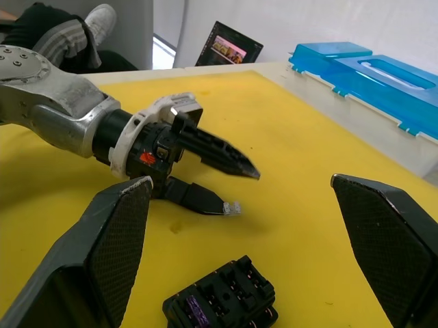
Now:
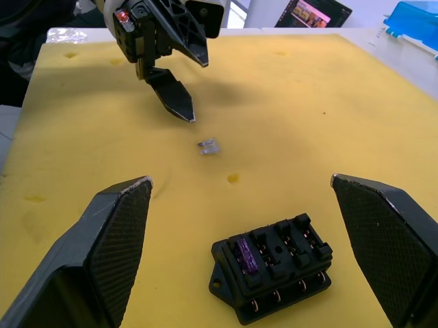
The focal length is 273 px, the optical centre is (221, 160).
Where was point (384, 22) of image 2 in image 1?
[289, 60]
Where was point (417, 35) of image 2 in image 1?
[315, 70]
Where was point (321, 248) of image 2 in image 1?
[264, 287]
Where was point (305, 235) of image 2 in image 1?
[249, 276]
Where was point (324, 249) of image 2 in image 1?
[267, 288]
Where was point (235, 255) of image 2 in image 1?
[186, 312]
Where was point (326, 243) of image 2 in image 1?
[267, 281]
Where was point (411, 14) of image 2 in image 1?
[308, 54]
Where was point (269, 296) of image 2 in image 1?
out of view
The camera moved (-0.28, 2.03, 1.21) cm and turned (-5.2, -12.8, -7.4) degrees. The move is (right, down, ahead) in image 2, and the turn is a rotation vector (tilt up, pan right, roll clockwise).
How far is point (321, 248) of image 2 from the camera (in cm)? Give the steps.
In image 1: (264, 287)
Lens distortion: small
With the camera's turn undone = (264, 287) rotated by (5.2, 12.8, 7.4) degrees = (311, 272)
Shift in y = 272 - 248 = 24 px
Pixels from centre = 272 - 160 = 112 px
Depth = (focal length * move down - pixels from centre * move ahead) / shift = (273 * 2.03 - 112 * 1.21) / 24 = (554.19 - 135.52) / 24 = 418.67 / 24 = 17.4 cm
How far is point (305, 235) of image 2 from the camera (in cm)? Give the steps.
In image 1: (249, 276)
Lens distortion: small
With the camera's turn undone = (249, 276) rotated by (5.2, 12.8, 7.4) degrees = (297, 259)
Shift in y = 259 - 235 = 24 px
Pixels from centre = 259 - 160 = 99 px
Depth = (focal length * move down - pixels from centre * move ahead) / shift = (273 * 2.03 - 99 * 1.21) / 24 = (554.19 - 119.79) / 24 = 434.4 / 24 = 18.1 cm
